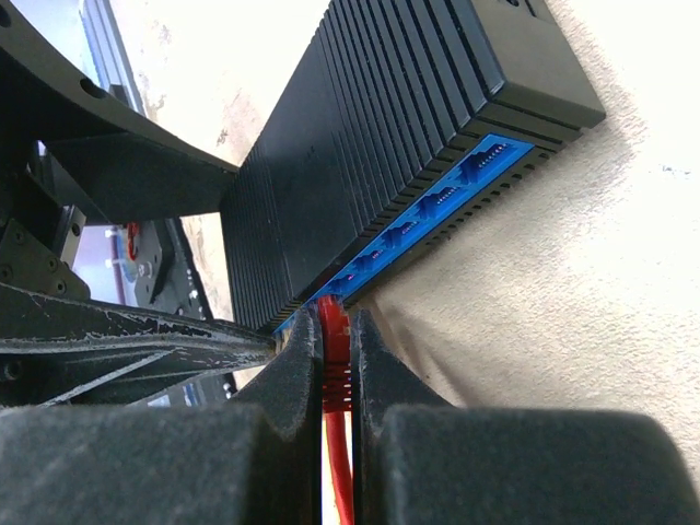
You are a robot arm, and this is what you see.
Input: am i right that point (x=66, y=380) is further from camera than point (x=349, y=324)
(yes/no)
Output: Yes.
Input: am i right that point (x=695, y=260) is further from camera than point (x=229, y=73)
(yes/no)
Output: No.
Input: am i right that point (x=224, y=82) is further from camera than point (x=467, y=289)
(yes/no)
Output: Yes.
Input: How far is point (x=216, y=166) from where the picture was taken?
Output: 18.9 centimetres.
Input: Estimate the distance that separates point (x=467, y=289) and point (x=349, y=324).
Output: 3.6 centimetres.
